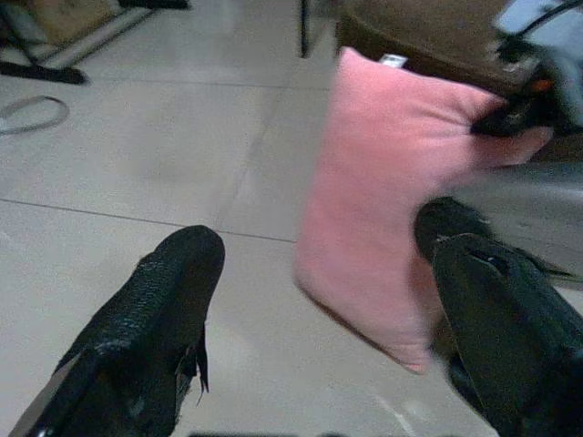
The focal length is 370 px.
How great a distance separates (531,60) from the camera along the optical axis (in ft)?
0.906

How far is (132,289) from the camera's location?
68mm

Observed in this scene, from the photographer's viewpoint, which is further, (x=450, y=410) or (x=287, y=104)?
(x=287, y=104)

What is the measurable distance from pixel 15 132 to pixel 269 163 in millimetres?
695

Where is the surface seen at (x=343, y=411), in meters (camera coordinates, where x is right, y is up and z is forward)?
(0.067, -0.270, 0.515)

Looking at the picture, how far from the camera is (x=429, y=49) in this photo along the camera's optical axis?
0.430 m

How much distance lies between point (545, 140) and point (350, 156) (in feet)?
0.665

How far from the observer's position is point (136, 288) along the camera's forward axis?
0.068 meters

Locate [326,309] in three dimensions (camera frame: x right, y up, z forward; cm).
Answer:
(5.1, -15.1, 61.4)

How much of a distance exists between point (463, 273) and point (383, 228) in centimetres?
37.9

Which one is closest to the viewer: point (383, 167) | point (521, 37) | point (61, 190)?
point (521, 37)

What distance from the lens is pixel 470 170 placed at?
385 mm

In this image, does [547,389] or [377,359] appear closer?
[547,389]

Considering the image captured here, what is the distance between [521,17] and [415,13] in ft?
0.701

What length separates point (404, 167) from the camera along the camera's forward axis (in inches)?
16.40

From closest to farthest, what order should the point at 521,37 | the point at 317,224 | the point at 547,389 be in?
the point at 547,389 → the point at 521,37 → the point at 317,224

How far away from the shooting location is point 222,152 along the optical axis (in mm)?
880

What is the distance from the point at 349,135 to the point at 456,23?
0.560 ft

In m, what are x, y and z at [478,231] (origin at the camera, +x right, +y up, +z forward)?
(0.162, -0.013, 0.331)

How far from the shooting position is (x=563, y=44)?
25.3cm

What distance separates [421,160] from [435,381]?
0.331m

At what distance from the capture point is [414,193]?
1.372ft

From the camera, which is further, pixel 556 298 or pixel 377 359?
pixel 377 359
